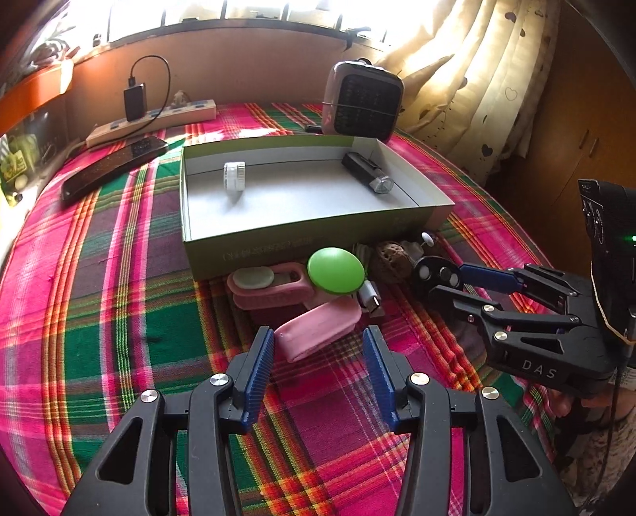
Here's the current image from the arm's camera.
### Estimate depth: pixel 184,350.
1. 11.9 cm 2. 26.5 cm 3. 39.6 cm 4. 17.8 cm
1. 11.9 cm

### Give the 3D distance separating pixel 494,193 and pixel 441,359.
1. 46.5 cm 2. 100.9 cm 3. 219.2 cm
2. 100.9 cm

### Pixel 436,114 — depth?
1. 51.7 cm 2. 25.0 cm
1. 51.7 cm

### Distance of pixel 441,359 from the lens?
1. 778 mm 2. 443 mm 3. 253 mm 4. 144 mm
4. 144 mm

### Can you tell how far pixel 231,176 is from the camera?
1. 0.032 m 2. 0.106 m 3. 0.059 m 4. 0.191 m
4. 0.191 m

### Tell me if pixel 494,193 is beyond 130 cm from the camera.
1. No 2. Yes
1. No

